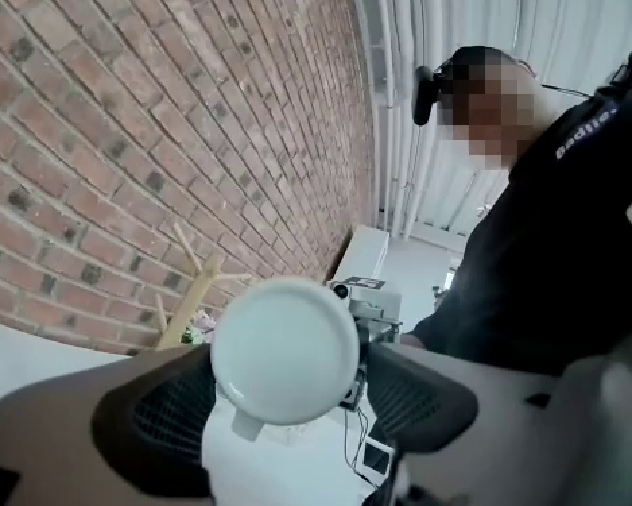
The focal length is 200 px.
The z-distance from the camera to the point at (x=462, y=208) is 2.25 m.
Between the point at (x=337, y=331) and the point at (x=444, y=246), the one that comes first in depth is the point at (x=337, y=331).
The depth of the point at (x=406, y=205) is 2.22 m.
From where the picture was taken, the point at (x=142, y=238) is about 0.35 m away.
